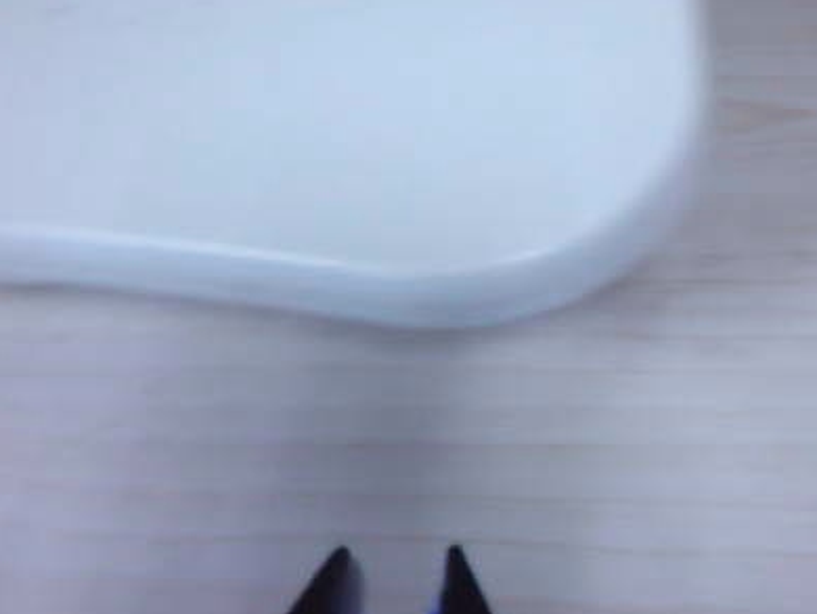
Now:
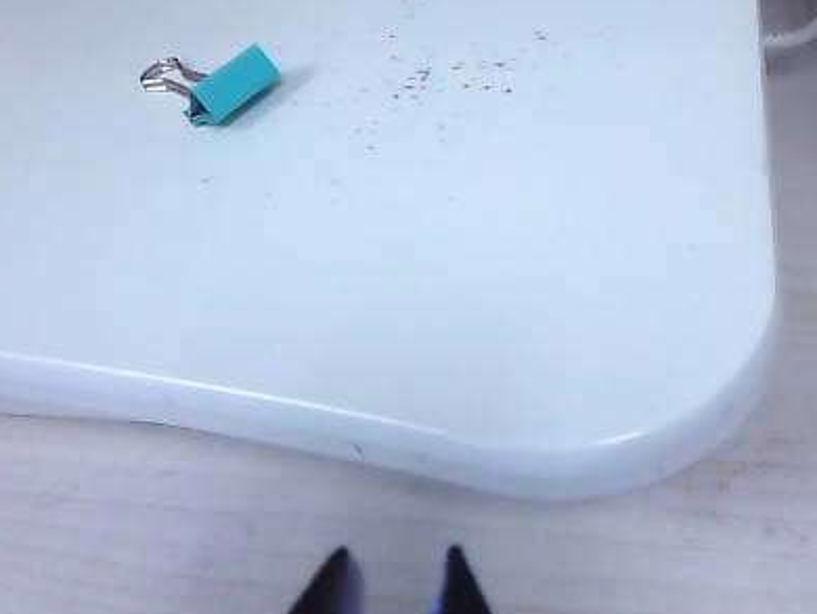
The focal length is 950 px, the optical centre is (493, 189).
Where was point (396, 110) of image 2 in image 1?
out of view
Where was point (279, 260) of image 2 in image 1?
[144, 93]
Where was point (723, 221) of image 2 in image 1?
[646, 15]
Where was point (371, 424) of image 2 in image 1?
[254, 264]
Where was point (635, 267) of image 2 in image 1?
[548, 72]
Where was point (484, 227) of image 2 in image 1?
[378, 41]
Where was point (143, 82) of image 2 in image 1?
out of view
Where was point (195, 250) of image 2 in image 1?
[48, 88]
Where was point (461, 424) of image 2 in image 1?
[355, 256]
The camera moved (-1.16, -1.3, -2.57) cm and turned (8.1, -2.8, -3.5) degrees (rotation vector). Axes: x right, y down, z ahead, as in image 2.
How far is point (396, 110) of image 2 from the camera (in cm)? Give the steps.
In image 1: out of view, so can't triangulate
Depth ≈ 27.6 cm
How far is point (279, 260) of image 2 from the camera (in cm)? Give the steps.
In image 1: (144, 93)
Lens distortion: small
Corrected for the turn = (144, 93) rotated by (-8.1, 2.8, 3.5) degrees = (200, 209)
Shift in x = 200 - 279 = -79 px
Pixels from centre = 200 - 493 = -293 px
Depth = (focal length × move right - pixels from centre × move ahead) / shift = (950 × (-1.16) - (-293) × (-2.57)) / (-79) = (-1102 - 753.01) / (-79) = -1855.01 / (-79) = 23.5 cm
